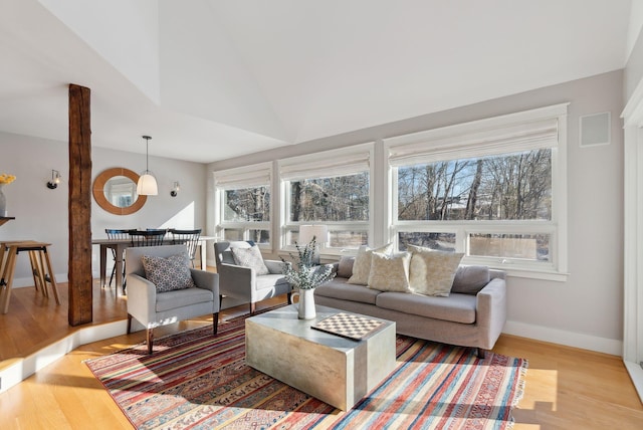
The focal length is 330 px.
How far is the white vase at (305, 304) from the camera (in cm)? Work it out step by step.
Edge pixels: (303, 289), (303, 319)
Physical size ~ 24.3 cm
Size in pixels = 319 - 289 = 30 px
Distance from the camera = focal length * physical size / size in pixels = 330 * 24.3 / 30 = 267.3 cm
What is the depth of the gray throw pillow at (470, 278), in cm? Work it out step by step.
Edge pixels: (454, 280), (490, 279)
Physical size ~ 36.0 cm
Size in pixels = sqrt((490 - 454)**2 + (280 - 279)**2) = 36 px
Distance from the camera = focal length * physical size / size in pixels = 330 * 36.0 / 36 = 330.0 cm
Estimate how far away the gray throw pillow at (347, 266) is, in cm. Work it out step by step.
Edge pixels: (347, 255), (344, 278)
Physical size ~ 28.7 cm
Size in pixels = sqrt((347 - 344)**2 + (278 - 255)**2) = 23 px
Distance from the camera = focal length * physical size / size in pixels = 330 * 28.7 / 23 = 411.8 cm
